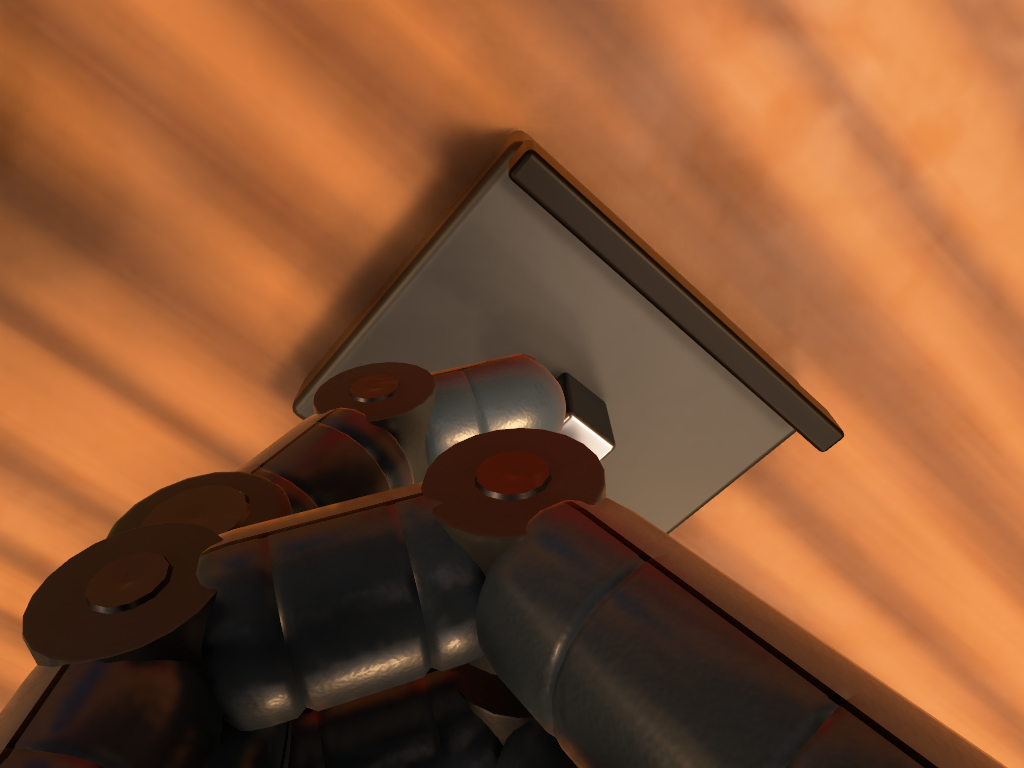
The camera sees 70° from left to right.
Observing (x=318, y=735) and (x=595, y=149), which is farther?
(x=595, y=149)

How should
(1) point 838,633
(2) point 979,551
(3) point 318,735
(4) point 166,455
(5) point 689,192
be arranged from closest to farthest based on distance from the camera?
(3) point 318,735
(5) point 689,192
(4) point 166,455
(2) point 979,551
(1) point 838,633

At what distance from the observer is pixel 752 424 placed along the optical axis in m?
0.25

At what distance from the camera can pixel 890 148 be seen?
0.23m

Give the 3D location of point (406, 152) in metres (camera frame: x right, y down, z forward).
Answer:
(-0.033, -0.073, 0.231)

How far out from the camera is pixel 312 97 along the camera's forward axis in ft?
0.73

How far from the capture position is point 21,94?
22.1 cm

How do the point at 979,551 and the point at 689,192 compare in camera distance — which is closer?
the point at 689,192

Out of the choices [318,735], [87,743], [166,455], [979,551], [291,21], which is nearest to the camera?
[87,743]

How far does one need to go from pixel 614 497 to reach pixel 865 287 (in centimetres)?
11.4

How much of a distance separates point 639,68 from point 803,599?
0.775 ft

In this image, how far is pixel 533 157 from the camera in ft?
0.63

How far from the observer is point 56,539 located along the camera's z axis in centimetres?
30.5

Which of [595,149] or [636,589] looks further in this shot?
[595,149]

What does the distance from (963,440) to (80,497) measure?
0.35 meters

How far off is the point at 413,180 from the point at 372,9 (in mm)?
50

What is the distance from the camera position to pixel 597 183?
23.6 centimetres

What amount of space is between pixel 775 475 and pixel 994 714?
0.654ft

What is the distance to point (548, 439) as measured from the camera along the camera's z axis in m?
0.07

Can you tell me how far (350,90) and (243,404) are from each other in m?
0.12

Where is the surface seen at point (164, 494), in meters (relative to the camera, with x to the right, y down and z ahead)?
(-0.042, 0.013, 0.087)

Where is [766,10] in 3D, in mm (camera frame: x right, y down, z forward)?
(74, -108, 212)

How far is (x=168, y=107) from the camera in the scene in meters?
0.22
